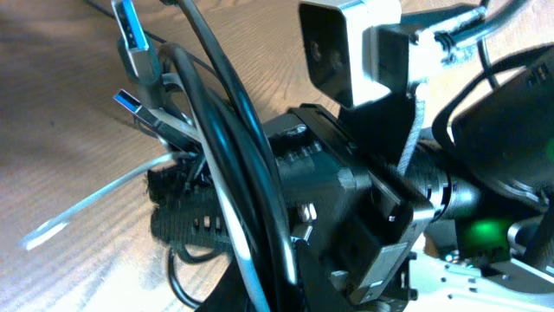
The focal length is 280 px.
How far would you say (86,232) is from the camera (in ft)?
0.778

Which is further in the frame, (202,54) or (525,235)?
(202,54)

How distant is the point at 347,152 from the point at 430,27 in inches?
2.26

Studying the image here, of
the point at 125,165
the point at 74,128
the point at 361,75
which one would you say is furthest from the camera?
the point at 125,165

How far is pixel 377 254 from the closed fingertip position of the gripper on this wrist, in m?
0.046

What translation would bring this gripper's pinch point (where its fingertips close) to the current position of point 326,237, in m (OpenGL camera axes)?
(0.022, -0.003, -0.032)

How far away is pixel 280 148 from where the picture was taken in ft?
0.446

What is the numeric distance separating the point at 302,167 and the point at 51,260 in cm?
22.4

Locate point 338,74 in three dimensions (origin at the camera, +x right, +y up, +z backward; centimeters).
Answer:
(2.4, 3.3, -11.4)

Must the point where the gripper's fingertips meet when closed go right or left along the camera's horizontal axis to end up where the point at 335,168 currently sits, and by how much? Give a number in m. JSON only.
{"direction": "right", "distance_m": 0.024}

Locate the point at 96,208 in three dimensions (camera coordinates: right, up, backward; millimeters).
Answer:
(-162, -46, -247)

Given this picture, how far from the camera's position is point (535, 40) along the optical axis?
24.10 inches

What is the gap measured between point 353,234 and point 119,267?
228 mm

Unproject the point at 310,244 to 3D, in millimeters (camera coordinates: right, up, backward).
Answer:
(14, -40, -128)

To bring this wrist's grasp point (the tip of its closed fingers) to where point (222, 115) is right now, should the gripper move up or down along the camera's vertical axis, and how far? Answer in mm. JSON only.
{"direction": "up", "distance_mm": 45}

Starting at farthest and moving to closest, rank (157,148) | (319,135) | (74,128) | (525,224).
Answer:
(157,148) > (74,128) > (525,224) > (319,135)

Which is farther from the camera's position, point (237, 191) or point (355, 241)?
point (355, 241)

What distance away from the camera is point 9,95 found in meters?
0.217

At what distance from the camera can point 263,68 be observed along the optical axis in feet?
1.625

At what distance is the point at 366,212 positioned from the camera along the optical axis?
122 mm

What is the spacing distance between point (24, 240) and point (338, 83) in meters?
0.249

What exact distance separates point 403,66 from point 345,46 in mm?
22

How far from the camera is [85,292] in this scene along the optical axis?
0.228 metres

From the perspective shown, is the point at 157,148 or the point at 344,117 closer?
the point at 344,117

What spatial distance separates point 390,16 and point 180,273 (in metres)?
0.299

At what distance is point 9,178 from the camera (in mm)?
207

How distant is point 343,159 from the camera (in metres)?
0.120
